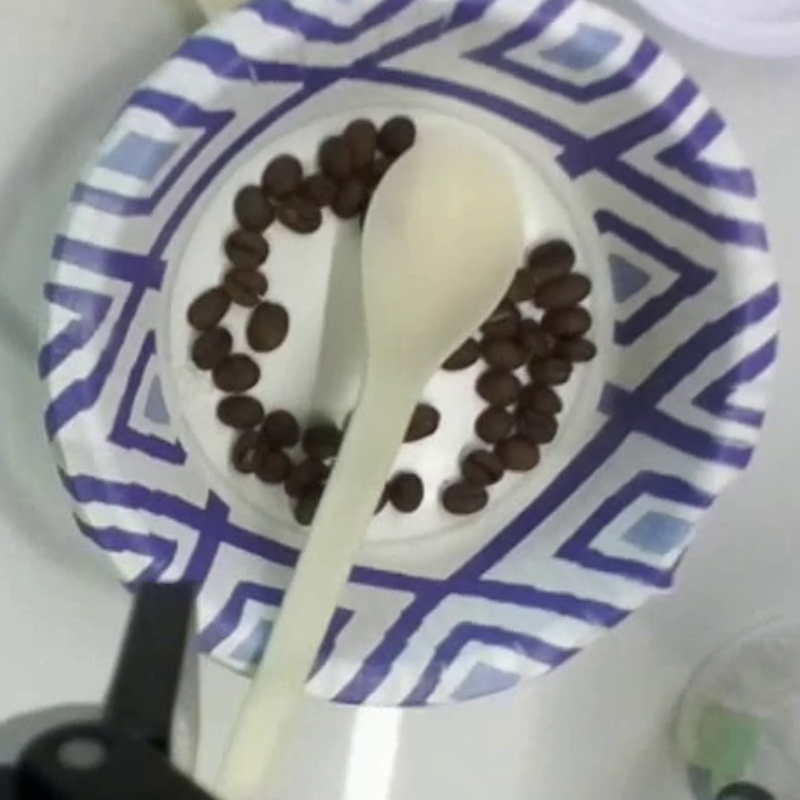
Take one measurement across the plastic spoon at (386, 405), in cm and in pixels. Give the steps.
Real size ≈ 16.1 cm
Edges: (258, 791), (476, 137)
Size in pixels = √((476 - 258)² + (791 - 137)²) = 689 px
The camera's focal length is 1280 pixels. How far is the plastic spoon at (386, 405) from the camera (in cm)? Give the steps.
Distance from the camera = focal length · real size / size in pixels = 1280 · 16.1 / 689 = 29.9 cm
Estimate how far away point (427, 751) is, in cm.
32.5
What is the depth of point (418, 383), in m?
0.287
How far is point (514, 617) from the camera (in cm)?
28.4
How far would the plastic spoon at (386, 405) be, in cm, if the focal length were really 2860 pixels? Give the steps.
Distance from the camera = focal length · real size / size in pixels = 2860 · 16.1 / 689 = 66.8 cm
